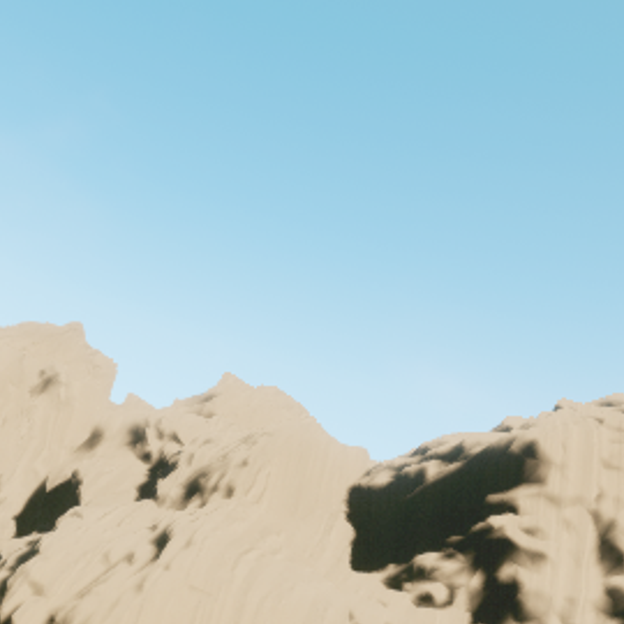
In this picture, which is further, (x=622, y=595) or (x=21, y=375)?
(x=21, y=375)

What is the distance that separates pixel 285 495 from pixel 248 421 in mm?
20033

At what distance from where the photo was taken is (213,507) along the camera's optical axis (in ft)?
163

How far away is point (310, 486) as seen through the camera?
5764 centimetres

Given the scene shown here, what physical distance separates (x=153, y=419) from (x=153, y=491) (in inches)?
427

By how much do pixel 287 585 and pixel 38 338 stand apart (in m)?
41.3

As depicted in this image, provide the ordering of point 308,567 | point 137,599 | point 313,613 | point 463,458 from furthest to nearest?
point 463,458 → point 308,567 → point 313,613 → point 137,599

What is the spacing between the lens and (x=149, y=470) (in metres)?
62.8

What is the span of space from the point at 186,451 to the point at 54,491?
13.7 metres

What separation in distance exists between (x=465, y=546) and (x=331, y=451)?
13.1 meters

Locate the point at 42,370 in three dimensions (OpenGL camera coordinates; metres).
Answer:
(-23.39, -5.39, -61.08)

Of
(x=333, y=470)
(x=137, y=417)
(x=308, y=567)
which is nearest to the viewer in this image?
(x=308, y=567)

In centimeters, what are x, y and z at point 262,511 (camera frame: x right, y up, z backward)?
(-385, -1334, -5116)

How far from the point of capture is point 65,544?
47.4 m

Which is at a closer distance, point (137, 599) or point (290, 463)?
point (137, 599)

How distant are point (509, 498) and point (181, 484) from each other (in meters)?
22.2

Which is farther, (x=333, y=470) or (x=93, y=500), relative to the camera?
(x=333, y=470)

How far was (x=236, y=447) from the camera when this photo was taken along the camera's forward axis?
58.0 meters

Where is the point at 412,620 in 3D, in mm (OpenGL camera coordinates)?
(5041, -17715, -46881)

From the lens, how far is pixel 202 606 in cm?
4136

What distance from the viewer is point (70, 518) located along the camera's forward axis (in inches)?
2031

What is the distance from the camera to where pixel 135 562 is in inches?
1771

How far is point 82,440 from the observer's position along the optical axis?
67.6 metres
